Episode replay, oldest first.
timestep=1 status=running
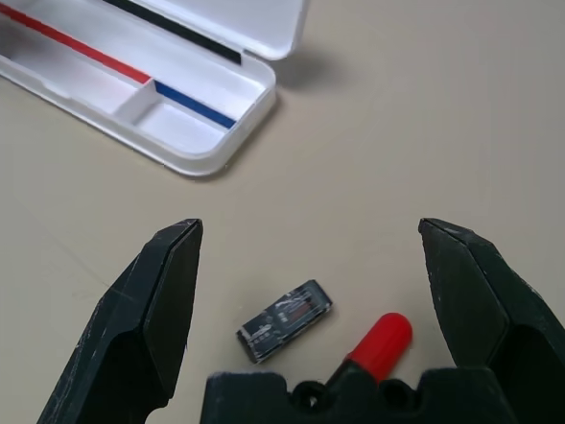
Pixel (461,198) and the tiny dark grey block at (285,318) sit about 12.9 cm from each other.
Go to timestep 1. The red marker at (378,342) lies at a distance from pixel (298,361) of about 3.6 cm.
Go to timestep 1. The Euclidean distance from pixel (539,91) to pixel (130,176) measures 28.7 cm.
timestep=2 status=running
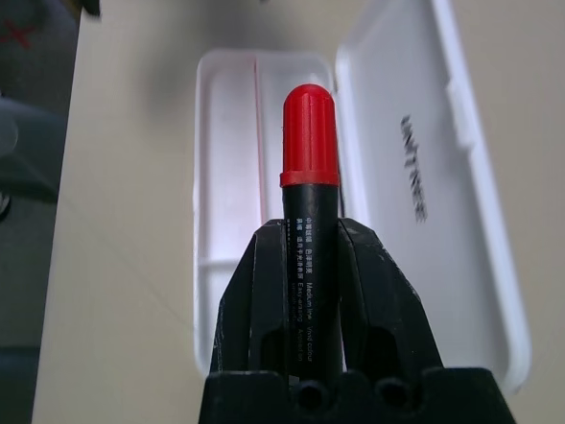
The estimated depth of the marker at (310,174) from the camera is 10.8 cm.
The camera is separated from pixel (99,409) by 18.4 cm.
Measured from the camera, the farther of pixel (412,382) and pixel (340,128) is pixel (340,128).
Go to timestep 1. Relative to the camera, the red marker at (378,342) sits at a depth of 16.7 cm.
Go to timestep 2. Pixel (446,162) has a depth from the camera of 15.8 cm.
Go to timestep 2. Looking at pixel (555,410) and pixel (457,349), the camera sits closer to pixel (457,349).
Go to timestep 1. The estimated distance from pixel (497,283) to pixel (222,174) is 15.7 cm.
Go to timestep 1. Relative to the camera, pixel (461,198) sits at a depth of 21.9 cm.
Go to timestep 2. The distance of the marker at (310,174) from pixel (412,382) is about 6.0 cm.
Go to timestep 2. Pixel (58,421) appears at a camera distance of 18.0 cm.
